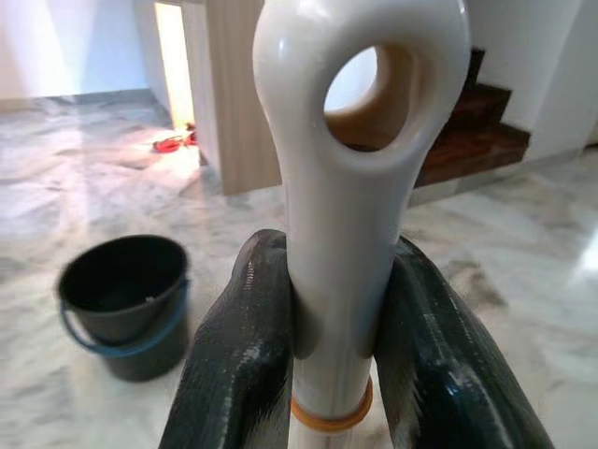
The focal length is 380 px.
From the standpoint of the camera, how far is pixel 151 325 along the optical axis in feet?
2.717

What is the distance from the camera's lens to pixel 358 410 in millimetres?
102

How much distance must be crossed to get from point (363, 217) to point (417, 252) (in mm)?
24

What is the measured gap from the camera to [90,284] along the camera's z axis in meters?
0.911

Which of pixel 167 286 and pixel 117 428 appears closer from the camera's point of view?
pixel 117 428

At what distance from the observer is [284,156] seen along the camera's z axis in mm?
61

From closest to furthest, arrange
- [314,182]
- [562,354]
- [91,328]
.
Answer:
[314,182] → [91,328] → [562,354]

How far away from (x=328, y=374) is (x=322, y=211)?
4.4 cm

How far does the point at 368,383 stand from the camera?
102 mm

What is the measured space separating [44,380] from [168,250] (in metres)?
0.427

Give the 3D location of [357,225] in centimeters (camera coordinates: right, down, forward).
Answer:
(0.9, 0.0, 6.1)

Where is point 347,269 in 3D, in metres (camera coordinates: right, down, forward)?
(0.008, 0.008, 0.066)

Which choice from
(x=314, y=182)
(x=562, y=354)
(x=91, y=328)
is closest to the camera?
(x=314, y=182)

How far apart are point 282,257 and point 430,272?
0.096 feet

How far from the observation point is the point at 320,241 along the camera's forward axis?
0.064 metres

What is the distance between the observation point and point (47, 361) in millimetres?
952

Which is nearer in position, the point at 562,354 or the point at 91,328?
the point at 91,328

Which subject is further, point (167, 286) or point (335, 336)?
point (167, 286)

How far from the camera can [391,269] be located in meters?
0.072

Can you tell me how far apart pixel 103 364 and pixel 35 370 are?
160mm

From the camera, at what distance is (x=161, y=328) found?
0.839 meters

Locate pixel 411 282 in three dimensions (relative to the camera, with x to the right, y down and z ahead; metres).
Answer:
(0.020, 0.011, 0.071)

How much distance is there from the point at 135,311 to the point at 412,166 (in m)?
0.838
